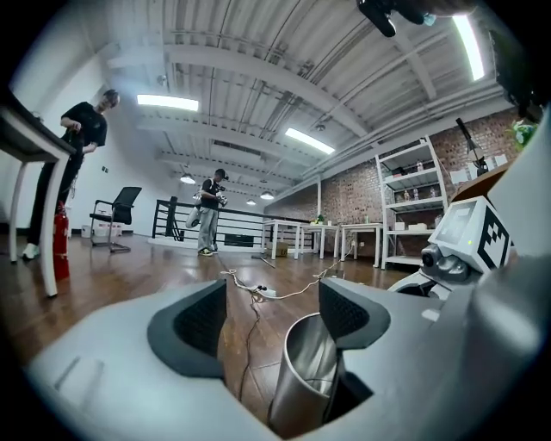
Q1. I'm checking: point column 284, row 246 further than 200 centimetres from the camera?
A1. Yes

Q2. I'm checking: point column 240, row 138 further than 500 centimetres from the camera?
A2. No

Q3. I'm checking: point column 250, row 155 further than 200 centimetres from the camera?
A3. Yes

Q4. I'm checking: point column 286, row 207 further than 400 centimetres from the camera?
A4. Yes

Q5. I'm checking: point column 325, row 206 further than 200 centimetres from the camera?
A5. Yes

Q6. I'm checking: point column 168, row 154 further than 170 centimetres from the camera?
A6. Yes

